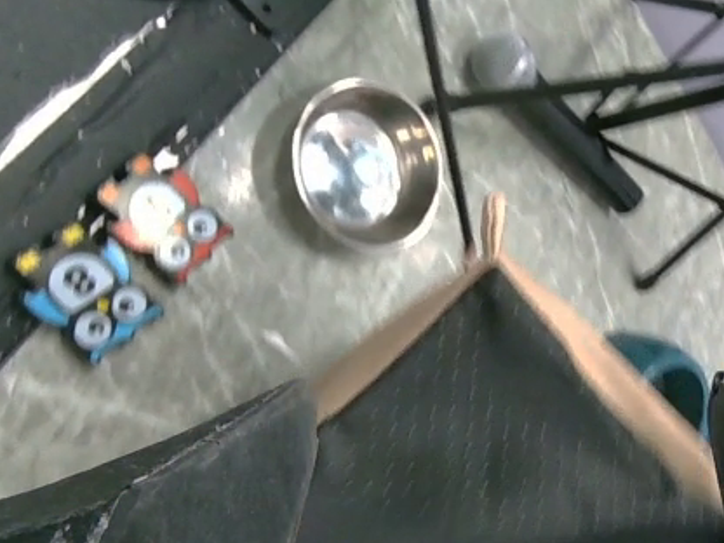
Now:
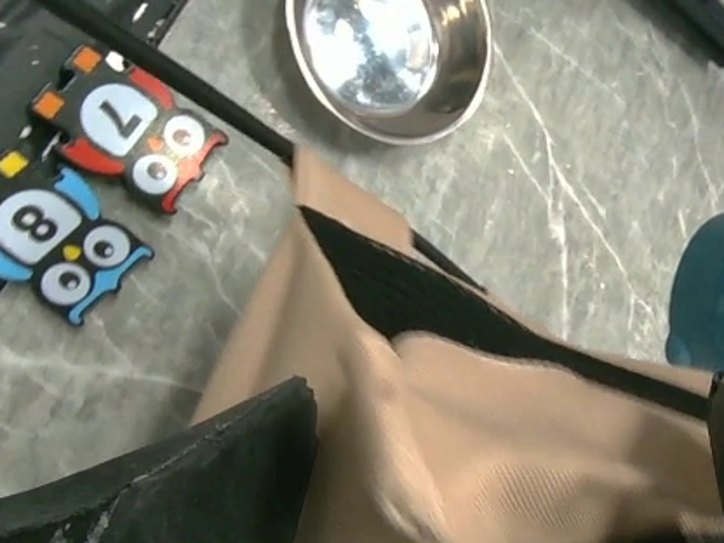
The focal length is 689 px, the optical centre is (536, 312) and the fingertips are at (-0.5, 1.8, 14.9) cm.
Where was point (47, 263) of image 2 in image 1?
[82, 312]
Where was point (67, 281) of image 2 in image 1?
[94, 327]
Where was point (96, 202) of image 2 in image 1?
[128, 269]
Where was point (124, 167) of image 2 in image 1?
[154, 245]
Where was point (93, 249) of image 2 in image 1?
[118, 305]
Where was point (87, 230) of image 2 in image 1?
[117, 290]
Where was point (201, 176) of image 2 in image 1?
[209, 258]
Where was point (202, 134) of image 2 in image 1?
[215, 226]
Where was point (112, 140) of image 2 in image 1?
[149, 224]
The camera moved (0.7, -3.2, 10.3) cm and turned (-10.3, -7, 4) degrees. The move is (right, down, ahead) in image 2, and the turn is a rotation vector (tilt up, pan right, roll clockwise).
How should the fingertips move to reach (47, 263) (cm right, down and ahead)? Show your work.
Same point in image 1: (82, 312)
Lens distortion: small
Corrected for the turn = (82, 312) rotated by (10.3, 7, -4) degrees = (187, 218)
Parallax in x = 187 − 47 = 140 px
Pixels from centre = 187 − 536 = -349 px
Depth = (focal length × move right − pixels from centre × move ahead) / parallax = (689 × 0.7 − (-349) × 10.3) / 140 = (482.3 − (-3594.7)) / 140 = 4077 / 140 = 29.1 cm
Right of the camera ≈ -20.9 cm
Down from the camera ≈ -2.1 cm
Offset = (right, down, depth) − fingertips = (-20.9, -2.1, 29.1) − (-0.5, 1.8, 14.9) = (-20.4, -3.9, 14.2) cm
Between the fingers? no
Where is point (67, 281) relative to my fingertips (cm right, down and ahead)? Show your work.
Same point in image 1: (94, 327)
Lens distortion: small
Corrected for the turn = (94, 327) rotated by (10.3, 7, -4) degrees = (200, 232)
Parallax in x = 200 − 67 = 133 px
Pixels from centre = 200 − 536 = -336 px
Depth = (focal length × move right − pixels from centre × move ahead) / parallax = (689 × 0.7 − (-336) × 10.3) / 133 = (482.3 − (-3460.8)) / 133 = 3943.1 / 133 = 29.6 cm
Right of the camera ≈ -20.5 cm
Down from the camera ≈ -1.4 cm
Offset = (right, down, depth) − fingertips = (-20.5, -1.4, 29.6) − (-0.5, 1.8, 14.9) = (-20.0, -3.2, 14.7) cm
Between the fingers? no
